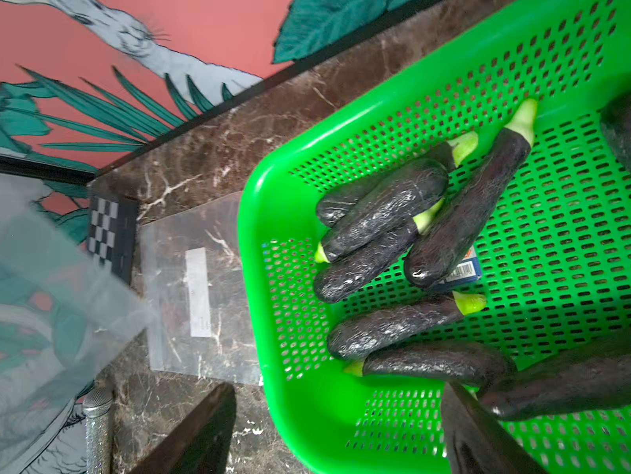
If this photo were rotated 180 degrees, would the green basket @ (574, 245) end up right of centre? no
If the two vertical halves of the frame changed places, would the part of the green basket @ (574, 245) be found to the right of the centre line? no
